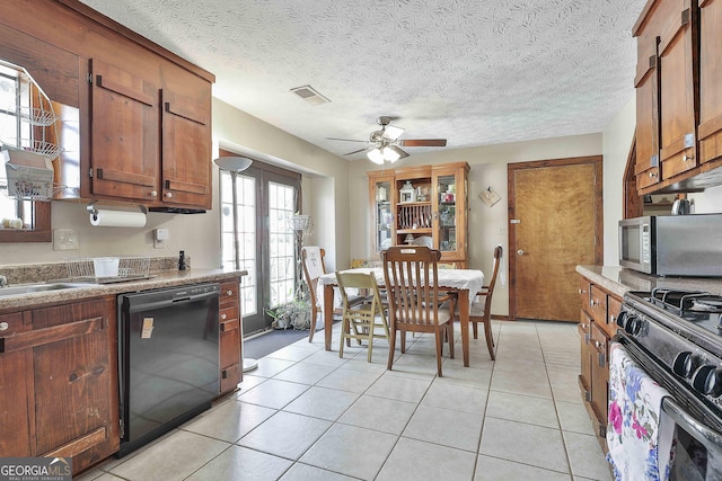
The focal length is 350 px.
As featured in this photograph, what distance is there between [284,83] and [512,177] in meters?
3.31

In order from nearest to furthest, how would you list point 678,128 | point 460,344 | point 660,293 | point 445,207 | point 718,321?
1. point 718,321
2. point 660,293
3. point 678,128
4. point 460,344
5. point 445,207

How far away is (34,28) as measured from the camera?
5.74 ft

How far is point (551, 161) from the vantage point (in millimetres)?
4598

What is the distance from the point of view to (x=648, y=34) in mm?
1827

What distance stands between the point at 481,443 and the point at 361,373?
118 centimetres

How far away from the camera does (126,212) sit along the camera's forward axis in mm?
2264

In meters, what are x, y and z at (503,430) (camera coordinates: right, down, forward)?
(0.81, 1.09, 2.01)

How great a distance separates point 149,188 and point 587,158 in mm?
4795

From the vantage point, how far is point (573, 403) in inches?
91.2

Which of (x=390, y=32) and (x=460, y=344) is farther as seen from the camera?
(x=460, y=344)

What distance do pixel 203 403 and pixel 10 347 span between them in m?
1.12

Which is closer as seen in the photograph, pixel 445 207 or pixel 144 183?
pixel 144 183

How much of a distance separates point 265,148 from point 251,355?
2.18 metres

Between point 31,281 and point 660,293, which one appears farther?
point 31,281

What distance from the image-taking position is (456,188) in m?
4.77

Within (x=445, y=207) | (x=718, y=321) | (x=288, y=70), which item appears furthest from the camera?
(x=445, y=207)

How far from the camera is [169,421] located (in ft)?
6.61

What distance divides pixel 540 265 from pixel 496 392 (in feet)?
8.77

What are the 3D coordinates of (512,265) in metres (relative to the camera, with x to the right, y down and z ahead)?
(2.06, 0.34, 4.78)

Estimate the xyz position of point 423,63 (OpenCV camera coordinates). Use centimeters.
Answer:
(46, -130, 259)

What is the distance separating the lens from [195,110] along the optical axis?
2.63m

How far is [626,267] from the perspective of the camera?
2141mm
